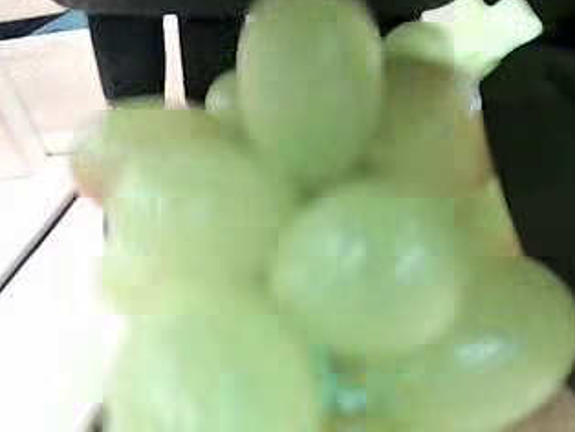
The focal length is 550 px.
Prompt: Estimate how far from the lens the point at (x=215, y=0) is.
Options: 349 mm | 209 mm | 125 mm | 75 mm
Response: 75 mm

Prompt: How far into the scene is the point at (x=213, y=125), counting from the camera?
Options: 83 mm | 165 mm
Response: 83 mm

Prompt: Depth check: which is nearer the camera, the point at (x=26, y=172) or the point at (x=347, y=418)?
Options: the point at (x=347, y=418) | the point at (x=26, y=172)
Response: the point at (x=347, y=418)

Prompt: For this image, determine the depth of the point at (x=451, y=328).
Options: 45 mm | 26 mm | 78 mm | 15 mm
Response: 78 mm

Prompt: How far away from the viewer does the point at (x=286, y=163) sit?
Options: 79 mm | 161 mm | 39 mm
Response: 79 mm

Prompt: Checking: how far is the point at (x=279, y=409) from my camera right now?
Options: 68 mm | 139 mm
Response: 68 mm

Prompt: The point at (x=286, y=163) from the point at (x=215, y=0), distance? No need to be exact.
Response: 25 mm

